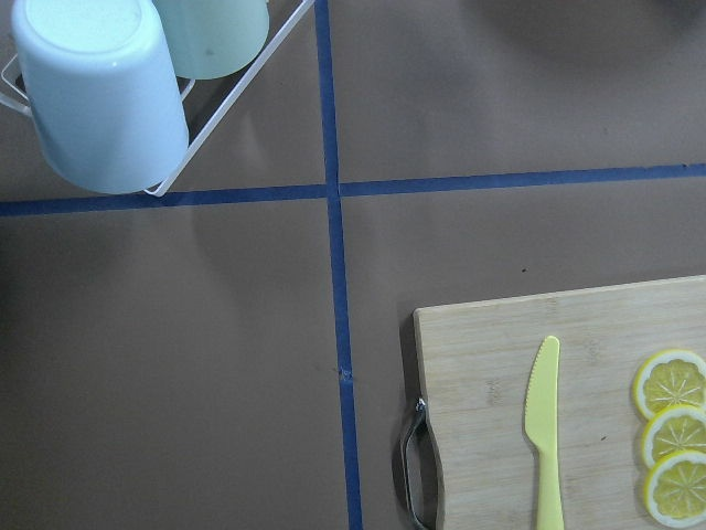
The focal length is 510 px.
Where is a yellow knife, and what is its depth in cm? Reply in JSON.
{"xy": [546, 431], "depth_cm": 36.5}
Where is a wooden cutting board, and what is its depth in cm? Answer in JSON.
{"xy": [485, 364], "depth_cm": 36.4}
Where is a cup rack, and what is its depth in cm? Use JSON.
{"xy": [233, 97], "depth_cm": 36.4}
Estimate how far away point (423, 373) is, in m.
0.36
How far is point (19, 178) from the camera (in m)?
0.36
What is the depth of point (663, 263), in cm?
38.5
